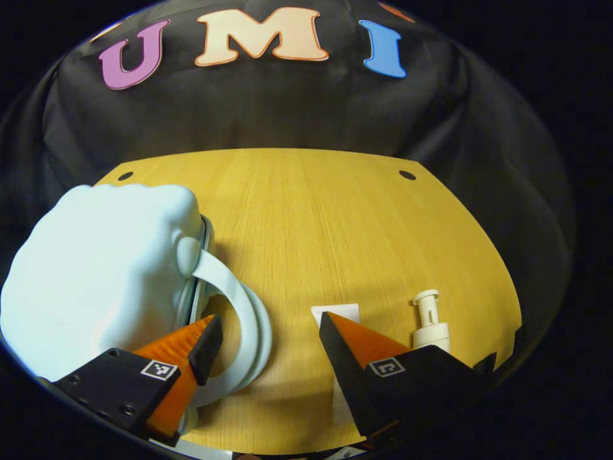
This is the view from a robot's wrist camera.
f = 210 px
> How much distance separates the camera from the desk at (x=320, y=217) in millimetres?
341 millimeters
> How much distance separates the camera from point (x=152, y=104) in millimetres?
348 millimeters
> How much distance separates the camera from point (x=310, y=344) in millimetres?
189 millimeters
> How much distance separates the camera from point (x=271, y=360) in millimetres?
170 millimeters
